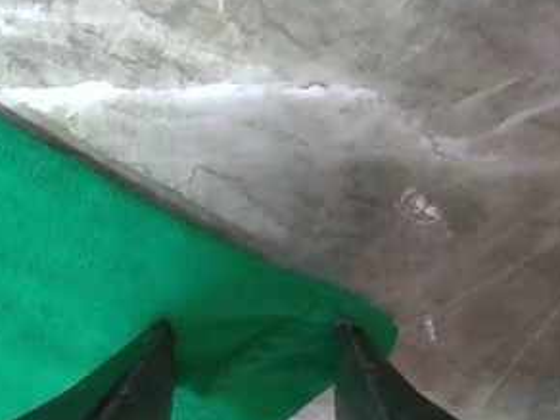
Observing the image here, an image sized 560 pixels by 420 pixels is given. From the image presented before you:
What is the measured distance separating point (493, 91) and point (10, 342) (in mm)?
104

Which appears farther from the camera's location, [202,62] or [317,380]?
[317,380]

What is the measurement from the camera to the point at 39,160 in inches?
4.97

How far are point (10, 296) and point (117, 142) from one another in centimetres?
4.1

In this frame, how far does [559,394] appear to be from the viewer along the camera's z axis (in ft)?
0.535

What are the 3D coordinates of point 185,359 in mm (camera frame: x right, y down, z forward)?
(-19, 31, 153)

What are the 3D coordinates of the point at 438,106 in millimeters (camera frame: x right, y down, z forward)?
(26, -17, 123)

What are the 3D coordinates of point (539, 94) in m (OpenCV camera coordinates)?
(0.042, -0.018, 0.123)

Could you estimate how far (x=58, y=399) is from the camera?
10.4 cm

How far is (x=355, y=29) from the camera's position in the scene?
4.56 inches

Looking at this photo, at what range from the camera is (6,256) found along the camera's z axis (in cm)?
13.7

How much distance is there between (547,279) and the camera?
0.475ft

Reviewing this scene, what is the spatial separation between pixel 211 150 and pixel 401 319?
53mm

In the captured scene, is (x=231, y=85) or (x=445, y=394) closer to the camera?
(x=231, y=85)

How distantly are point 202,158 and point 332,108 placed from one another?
0.91 inches

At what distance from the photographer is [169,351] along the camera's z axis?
14.2 cm

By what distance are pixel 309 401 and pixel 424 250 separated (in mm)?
45

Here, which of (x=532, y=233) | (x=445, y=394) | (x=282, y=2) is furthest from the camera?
(x=445, y=394)

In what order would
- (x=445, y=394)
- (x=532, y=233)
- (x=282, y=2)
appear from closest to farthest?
(x=282, y=2) → (x=532, y=233) → (x=445, y=394)

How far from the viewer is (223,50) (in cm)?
11.7

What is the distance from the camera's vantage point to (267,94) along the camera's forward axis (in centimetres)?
12.1

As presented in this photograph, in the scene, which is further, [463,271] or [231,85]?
[463,271]
